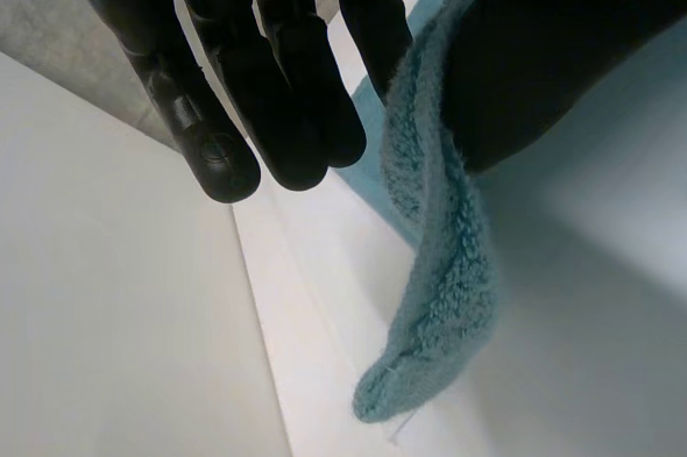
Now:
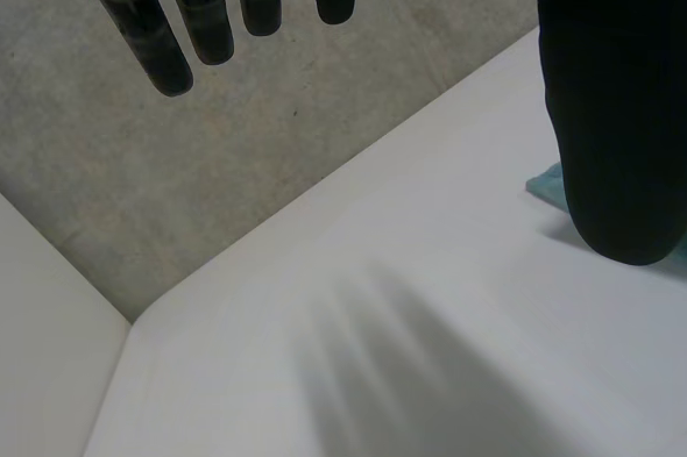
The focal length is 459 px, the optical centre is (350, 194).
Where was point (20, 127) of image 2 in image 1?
[57, 22]
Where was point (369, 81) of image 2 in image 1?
out of view
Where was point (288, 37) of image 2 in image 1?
out of view
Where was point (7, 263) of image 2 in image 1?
[110, 143]
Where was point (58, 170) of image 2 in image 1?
[108, 55]
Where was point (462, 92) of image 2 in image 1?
out of view
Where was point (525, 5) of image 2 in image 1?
out of view
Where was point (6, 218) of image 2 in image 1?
[86, 109]
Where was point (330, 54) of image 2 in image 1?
out of view
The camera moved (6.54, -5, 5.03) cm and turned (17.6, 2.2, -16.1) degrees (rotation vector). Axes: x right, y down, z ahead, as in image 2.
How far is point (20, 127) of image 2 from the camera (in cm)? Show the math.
Match in image 1: (57, 22)
Lens distortion: small
Without the rotation = (57, 22) rotated by (-17.6, -2.2, 16.1) degrees = (96, 96)
Disparity in x = 96 - 20 = 76 px
Pixels from centre = 96 - 350 = -254 px
Depth = (focal length · move right - pixels from centre · move ahead) / disparity = (459 · 6.54 - (-254) · 5.03) / 76 = (3001.86 - (-1277.62)) / 76 = 4279.48 / 76 = 56.3 cm
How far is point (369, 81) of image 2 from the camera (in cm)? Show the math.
Match in image 1: out of view, so can't triangulate
Depth ≈ 65.4 cm
